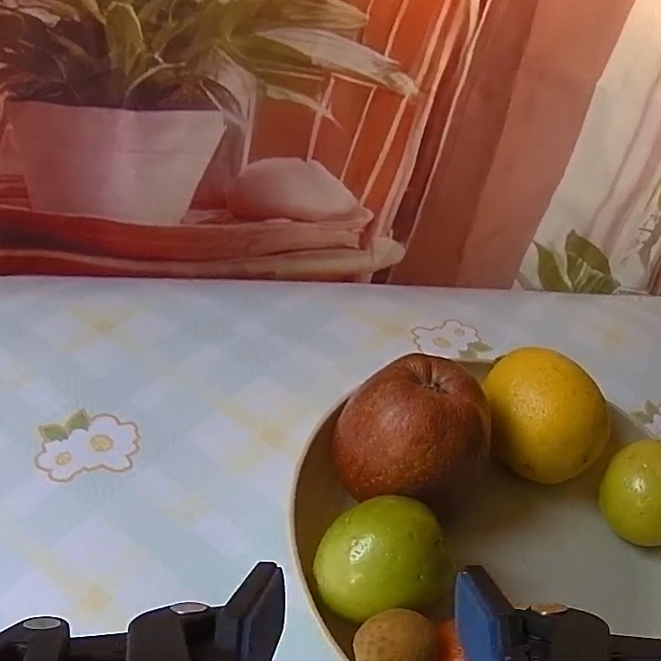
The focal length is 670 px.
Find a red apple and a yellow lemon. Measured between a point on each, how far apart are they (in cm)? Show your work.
Red apple: pixel (411, 431), depth ~ 23.5 cm
Yellow lemon: pixel (546, 407), depth ~ 27.1 cm
Gap in the image plane ~ 5.9 cm
Depth gap = 27.1 - 23.5 = 3.6 cm
Straight-line distance = sqrt(gap in the image plane**2 + depth gap**2) = sqrt(5.9**2 + 3.6**2) = 6.9 cm
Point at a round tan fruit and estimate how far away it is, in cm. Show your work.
Location: (396, 645)
Edge pixels: (353, 649), (436, 649)
Size in pixels = 436 - 353 = 83 px
Actual size ~ 2.5 cm
Depth = focal length * actual size / size in pixels = 670 * 2.5 / 83 = 20.2 cm
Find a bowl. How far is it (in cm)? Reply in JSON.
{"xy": [546, 544], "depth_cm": 27.7}
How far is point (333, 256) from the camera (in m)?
0.477
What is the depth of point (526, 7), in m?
0.363
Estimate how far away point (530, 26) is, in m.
0.375
